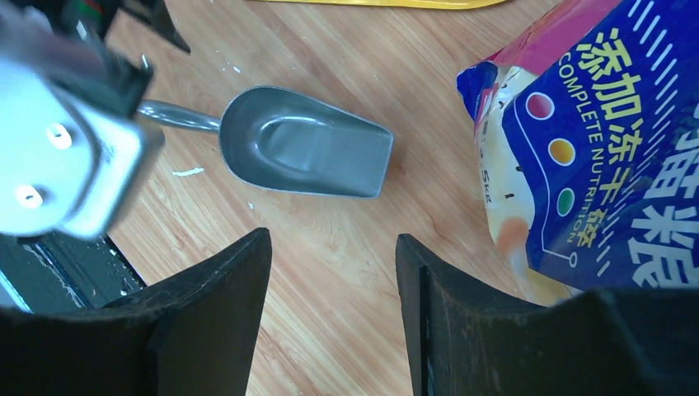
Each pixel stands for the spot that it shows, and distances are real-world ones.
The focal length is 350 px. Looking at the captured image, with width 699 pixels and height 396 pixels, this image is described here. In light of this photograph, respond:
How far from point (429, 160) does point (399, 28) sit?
0.114m

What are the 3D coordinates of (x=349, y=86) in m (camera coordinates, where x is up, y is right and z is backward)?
(0.095, 0.003, -0.306)

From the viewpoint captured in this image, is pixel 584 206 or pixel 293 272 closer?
pixel 584 206

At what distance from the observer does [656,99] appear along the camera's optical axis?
9.7 centimetres

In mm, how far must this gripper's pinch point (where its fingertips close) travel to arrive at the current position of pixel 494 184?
88

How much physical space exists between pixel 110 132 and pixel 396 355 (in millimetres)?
280

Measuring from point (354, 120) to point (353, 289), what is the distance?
0.479 feet

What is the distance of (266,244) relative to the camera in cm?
14.4

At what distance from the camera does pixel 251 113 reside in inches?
12.01

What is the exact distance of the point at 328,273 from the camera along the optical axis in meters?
0.314

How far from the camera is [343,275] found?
1.024ft

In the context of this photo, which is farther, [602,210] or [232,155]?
[232,155]

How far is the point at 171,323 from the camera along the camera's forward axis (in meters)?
0.066

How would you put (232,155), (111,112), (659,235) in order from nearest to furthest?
(659,235) < (111,112) < (232,155)

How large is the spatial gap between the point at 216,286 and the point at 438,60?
0.873 ft

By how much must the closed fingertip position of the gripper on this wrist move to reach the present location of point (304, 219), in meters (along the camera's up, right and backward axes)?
(-0.003, -0.031, -0.168)

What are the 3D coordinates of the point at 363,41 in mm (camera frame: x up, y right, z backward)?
(132, 15, -302)

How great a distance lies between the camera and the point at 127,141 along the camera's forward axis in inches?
4.13

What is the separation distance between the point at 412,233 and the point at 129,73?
0.781ft

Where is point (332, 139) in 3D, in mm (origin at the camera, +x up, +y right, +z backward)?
(49, -12, -306)

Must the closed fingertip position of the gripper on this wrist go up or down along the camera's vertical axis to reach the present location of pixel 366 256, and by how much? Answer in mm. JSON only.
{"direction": "down", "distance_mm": 35}

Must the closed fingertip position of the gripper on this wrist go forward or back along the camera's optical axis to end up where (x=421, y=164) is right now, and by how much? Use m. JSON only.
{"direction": "forward", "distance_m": 0.147}

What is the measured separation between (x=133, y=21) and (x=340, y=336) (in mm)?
359

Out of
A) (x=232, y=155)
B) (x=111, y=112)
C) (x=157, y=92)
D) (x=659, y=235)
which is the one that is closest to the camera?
(x=659, y=235)

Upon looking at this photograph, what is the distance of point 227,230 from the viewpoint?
33.1 centimetres

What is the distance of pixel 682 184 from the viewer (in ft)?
0.257

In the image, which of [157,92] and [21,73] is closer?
[21,73]
